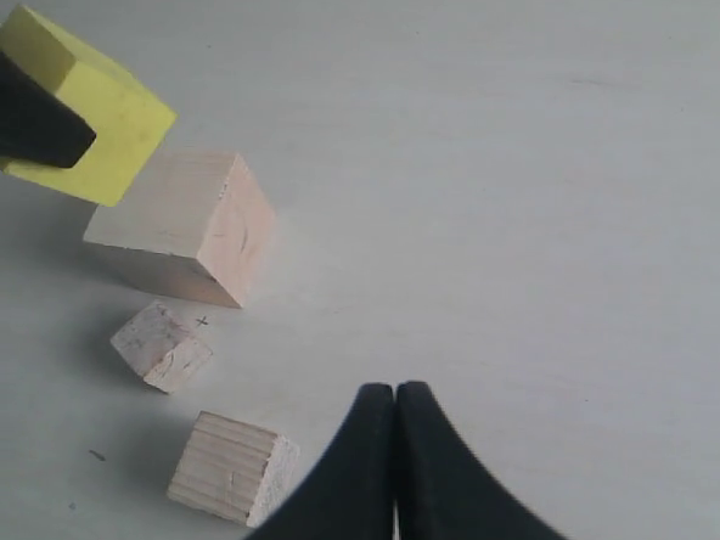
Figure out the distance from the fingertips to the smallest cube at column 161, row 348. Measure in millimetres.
296mm
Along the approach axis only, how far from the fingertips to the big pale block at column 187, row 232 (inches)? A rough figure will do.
10in
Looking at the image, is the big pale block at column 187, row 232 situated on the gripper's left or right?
left
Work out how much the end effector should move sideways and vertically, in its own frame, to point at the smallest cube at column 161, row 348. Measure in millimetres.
left: 141mm and down: 110mm
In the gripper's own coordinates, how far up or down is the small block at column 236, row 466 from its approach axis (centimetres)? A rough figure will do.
down: 15cm
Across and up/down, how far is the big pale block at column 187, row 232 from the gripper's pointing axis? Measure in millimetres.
left: 119mm and down: 38mm
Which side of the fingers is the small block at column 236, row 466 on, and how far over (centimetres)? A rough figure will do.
left: 8cm
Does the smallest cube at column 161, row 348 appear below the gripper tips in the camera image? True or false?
false
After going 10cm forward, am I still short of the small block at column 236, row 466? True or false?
true
